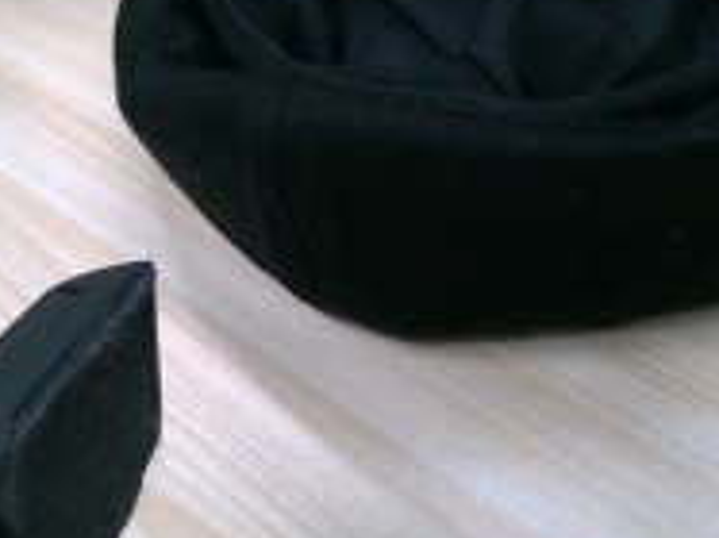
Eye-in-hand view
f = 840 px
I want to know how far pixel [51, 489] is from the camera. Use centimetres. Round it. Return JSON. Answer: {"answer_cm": 7}
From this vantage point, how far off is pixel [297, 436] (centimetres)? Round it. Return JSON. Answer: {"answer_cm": 17}
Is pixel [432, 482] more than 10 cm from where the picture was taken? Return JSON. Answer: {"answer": true}
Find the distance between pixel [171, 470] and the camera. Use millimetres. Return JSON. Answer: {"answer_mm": 168}
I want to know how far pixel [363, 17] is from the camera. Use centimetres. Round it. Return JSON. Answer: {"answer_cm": 20}
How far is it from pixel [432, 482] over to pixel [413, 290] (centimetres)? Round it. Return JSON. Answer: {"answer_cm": 4}
